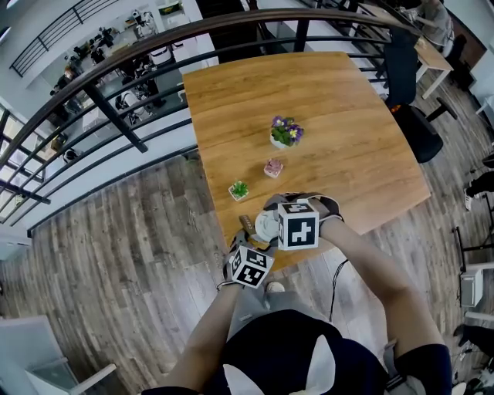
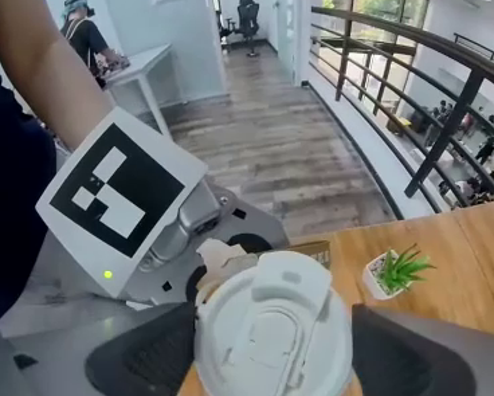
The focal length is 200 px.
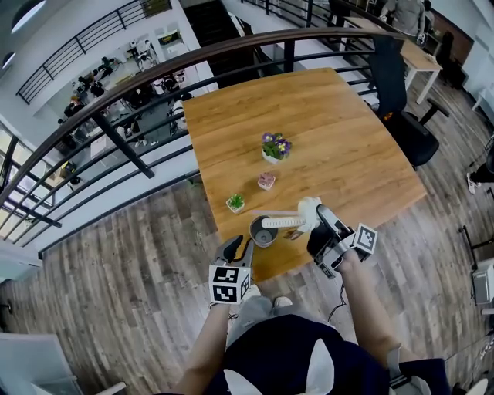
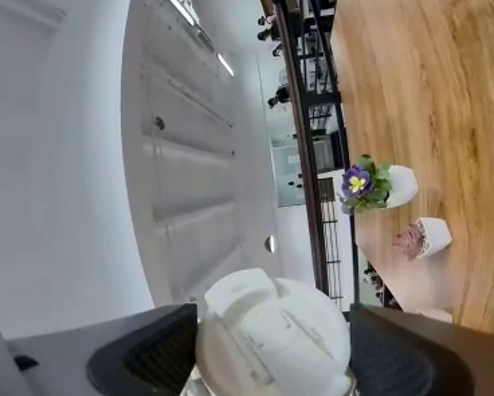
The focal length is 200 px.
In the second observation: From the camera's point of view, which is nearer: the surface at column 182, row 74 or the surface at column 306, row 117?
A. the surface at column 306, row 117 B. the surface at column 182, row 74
A
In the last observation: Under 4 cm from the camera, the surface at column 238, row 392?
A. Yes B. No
B
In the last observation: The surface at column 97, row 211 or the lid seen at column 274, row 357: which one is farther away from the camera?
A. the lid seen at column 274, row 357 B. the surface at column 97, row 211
B
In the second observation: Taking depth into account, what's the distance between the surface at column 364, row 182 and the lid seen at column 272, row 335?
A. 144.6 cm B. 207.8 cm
A
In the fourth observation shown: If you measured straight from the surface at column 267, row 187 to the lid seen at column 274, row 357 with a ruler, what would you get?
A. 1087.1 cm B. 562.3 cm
B
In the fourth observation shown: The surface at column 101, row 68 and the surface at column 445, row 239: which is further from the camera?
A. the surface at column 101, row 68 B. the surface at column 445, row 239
A
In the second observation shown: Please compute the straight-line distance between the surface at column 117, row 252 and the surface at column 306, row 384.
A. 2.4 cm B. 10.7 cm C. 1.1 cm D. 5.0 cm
B
